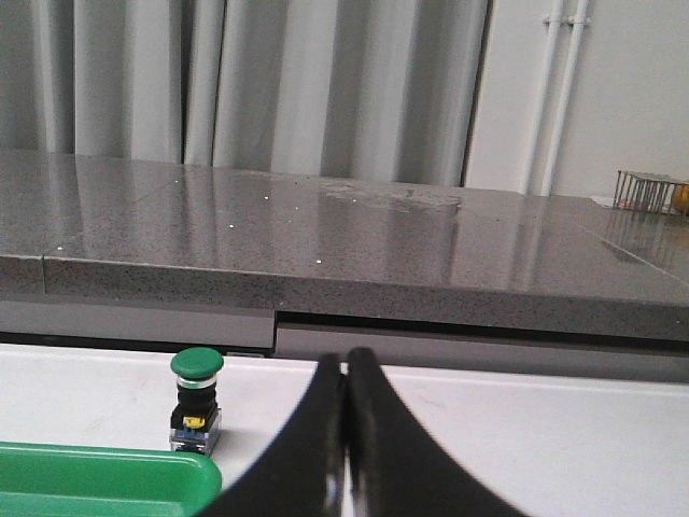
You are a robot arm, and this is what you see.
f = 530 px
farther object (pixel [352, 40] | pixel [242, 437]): pixel [352, 40]
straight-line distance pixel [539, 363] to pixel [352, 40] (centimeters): 76.9
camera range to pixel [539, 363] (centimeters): 58.2
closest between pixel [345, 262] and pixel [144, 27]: pixel [345, 262]
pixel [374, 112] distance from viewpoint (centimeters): 114.7
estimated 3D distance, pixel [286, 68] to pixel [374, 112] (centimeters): 20.6
